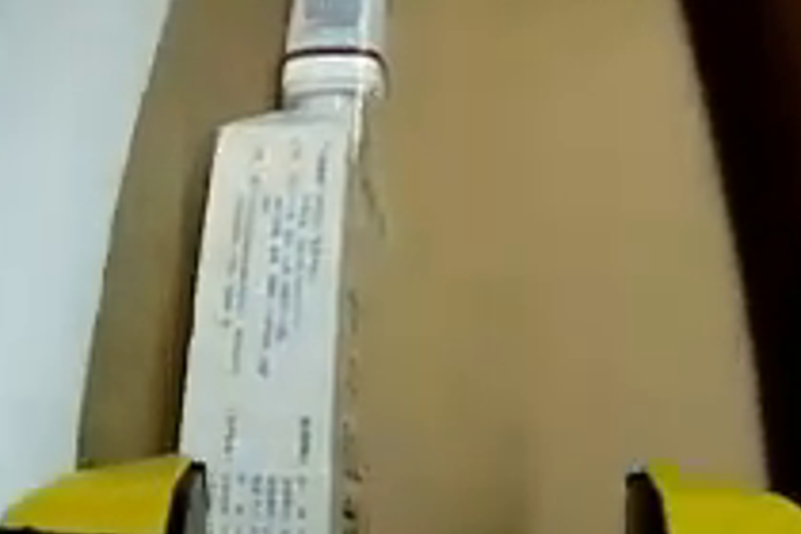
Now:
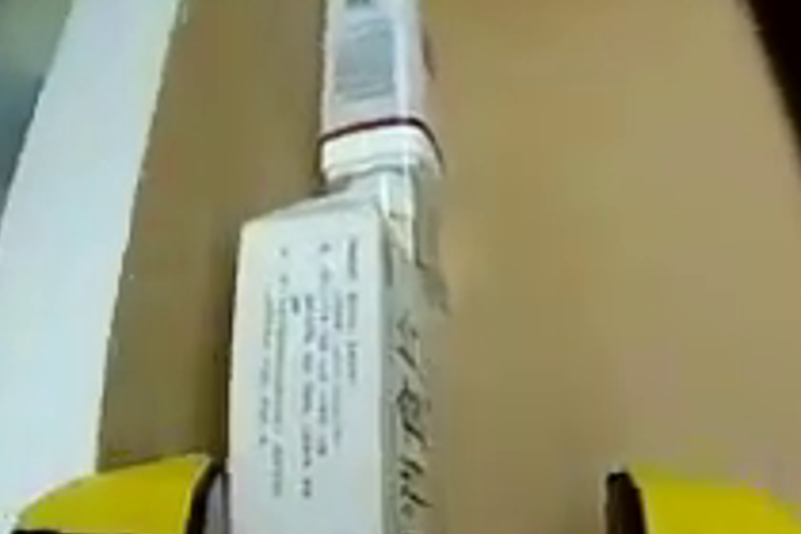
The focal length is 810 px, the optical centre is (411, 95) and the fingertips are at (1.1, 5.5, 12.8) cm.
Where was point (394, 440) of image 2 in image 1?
[343, 332]
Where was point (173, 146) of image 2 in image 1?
[177, 46]
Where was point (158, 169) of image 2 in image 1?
[164, 67]
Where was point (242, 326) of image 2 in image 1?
[213, 219]
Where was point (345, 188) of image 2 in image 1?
[304, 104]
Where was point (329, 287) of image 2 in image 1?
[298, 191]
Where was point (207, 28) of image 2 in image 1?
out of view
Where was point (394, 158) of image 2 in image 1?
[350, 83]
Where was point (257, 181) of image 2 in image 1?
[230, 87]
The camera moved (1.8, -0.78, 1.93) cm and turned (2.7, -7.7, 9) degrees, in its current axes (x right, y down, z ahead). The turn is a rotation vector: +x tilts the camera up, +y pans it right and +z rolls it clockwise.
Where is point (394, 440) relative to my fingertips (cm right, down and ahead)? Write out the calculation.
Match in image 1: (343, 332)
Lens distortion: noticeable, but triangulation still works here
Corrected for the turn = (343, 332) rotated by (-2.7, 7.7, -9) degrees = (493, 373)
Parallax in x = 493 - 394 = 99 px
Pixels from centre = 493 - 411 = 82 px
Depth = (focal length * move right - pixels from centre * move ahead) / parallax = (810 * 1.8 - 82 * 1.93) / 99 = (1458 - 158.26) / 99 = 1299.74 / 99 = 13.1 cm
Right of the camera ~ -0.3 cm
Down from the camera ~ 5.9 cm
Offset = (right, down, depth) - fingertips = (-0.3, 5.9, 13.1) - (1.1, 5.5, 12.8) = (-1.4, 0.4, 0.3) cm
Between the fingers? yes
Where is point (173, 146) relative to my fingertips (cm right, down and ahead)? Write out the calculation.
Match in image 1: (177, 46)
Lens distortion: small
Corrected for the turn = (177, 46) rotated by (-2.7, 7.7, -9) degrees = (289, 113)
Parallax in x = 289 - 173 = 116 px
Pixels from centre = 289 - 411 = -122 px
Depth = (focal length * move right - pixels from centre * move ahead) / parallax = (810 * 1.8 - (-122) * 1.93) / 116 = (1458 - (-235.46)) / 116 = 1693.46 / 116 = 14.6 cm
Right of the camera ~ -4.5 cm
Down from the camera ~ 1.0 cm
Offset = (right, down, depth) - fingertips = (-4.5, 1.0, 14.6) - (1.1, 5.5, 12.8) = (-5.6, -4.5, 1.8) cm
Between the fingers? no
